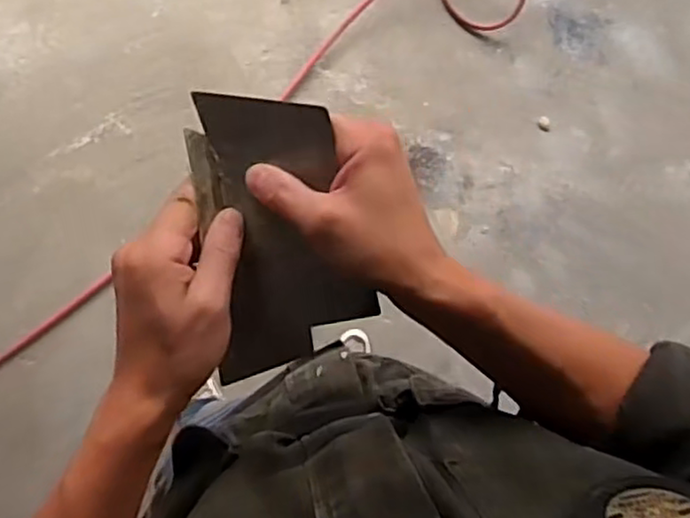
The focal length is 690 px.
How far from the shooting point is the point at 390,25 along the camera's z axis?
1511mm

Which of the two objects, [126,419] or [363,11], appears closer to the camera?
[126,419]

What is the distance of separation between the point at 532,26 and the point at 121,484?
1438mm

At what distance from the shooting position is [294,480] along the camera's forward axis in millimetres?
402

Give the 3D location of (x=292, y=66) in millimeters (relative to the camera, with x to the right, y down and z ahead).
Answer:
(-114, -417, 1490)

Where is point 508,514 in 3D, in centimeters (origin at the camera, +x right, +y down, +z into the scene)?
(7.9, 12.3, 33.2)

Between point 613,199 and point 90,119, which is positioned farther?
point 613,199

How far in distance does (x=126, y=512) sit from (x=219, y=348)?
0.11 metres

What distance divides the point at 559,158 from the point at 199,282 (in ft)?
4.47

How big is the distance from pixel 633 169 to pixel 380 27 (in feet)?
2.23

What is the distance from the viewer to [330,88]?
1.49 m

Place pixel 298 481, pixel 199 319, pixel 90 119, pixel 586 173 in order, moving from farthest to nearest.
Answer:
pixel 586 173 > pixel 90 119 > pixel 298 481 > pixel 199 319

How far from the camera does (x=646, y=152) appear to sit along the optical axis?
63.72 inches

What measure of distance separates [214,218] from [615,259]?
4.748ft

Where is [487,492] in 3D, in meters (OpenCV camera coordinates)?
(0.072, 0.119, 0.350)

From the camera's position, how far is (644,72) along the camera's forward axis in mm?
1615

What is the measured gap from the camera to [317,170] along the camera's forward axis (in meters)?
0.38

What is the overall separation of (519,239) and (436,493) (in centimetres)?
127.5

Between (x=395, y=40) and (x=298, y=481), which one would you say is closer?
(x=298, y=481)

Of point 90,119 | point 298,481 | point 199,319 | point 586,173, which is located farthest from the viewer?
point 586,173

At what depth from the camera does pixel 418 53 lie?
153.3cm

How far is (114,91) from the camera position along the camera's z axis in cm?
144.3

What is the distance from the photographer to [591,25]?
5.232 feet
